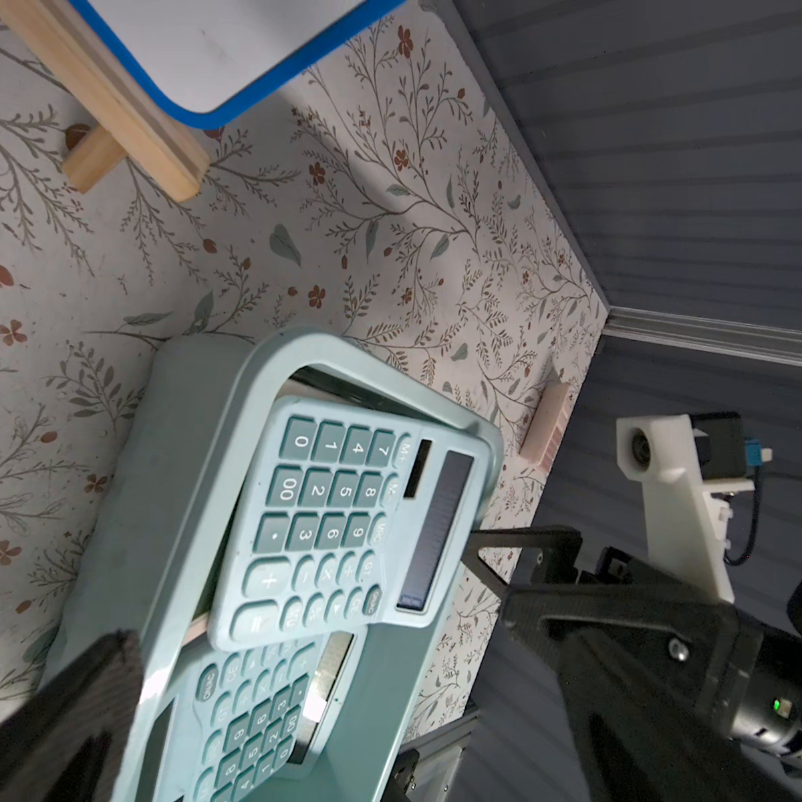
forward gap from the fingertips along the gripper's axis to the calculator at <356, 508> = 128mm.
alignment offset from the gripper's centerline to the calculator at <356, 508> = Right 7mm and down 69mm.
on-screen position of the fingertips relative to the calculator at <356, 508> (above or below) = Below.
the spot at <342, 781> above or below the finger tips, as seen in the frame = Below.
